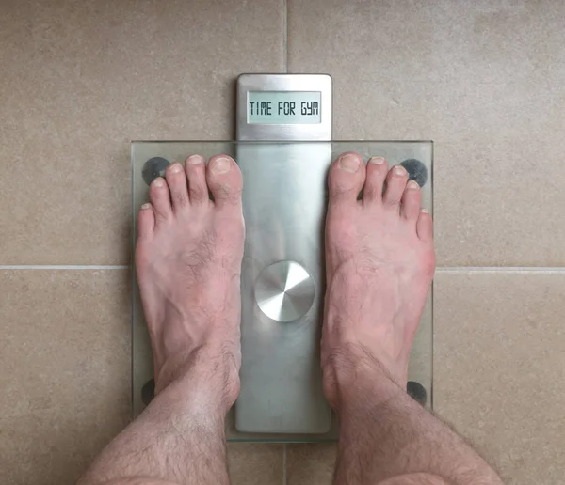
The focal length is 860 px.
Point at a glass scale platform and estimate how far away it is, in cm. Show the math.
Position in the image: (266, 251)
Edge pixels: (281, 144), (281, 440)
Size in pixels = 440 - 144 = 296 px
Actual size: about 30.3 cm
Distance = focal length * actual size / size in pixels = 860 * 30.3 / 296 = 88.0 cm
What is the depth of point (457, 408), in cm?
90.9
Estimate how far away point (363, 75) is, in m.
0.903
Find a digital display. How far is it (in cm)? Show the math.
Position in the image: (284, 107)
Edge pixels: (248, 107), (321, 107)
Size in pixels = 321 - 248 = 73 px
Actual size: about 7.6 cm
Distance = focal length * actual size / size in pixels = 860 * 7.6 / 73 = 89.5 cm
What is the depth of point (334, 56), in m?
0.903
